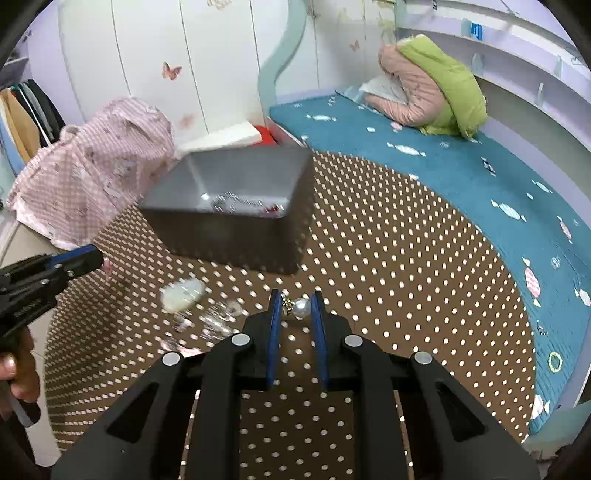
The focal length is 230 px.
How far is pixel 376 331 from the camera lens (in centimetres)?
14.7

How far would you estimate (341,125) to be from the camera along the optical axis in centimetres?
101.8

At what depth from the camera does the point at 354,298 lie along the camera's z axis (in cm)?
16.7

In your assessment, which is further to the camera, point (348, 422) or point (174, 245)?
point (174, 245)

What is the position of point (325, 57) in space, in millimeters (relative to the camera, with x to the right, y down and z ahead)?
(202, -1228, 1148)

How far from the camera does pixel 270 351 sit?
0.08 meters

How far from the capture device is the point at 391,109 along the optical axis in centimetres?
100.7

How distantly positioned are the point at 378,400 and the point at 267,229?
0.12m

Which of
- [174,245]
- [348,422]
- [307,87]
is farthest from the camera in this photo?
[307,87]

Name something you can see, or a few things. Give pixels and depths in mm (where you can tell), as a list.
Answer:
- grey box (229, 236): 164 mm
- pearl earring (301, 308)
- pale jade pendant (183, 294): 176 mm

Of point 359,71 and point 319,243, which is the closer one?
point 319,243

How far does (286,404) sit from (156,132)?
3.855ft

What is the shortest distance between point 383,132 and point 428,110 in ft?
0.90

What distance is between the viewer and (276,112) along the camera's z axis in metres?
1.23

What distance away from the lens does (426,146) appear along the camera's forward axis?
84.8 centimetres

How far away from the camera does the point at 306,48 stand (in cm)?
107.0

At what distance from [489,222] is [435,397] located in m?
0.76

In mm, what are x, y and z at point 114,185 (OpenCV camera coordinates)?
(-630, -191, 592)
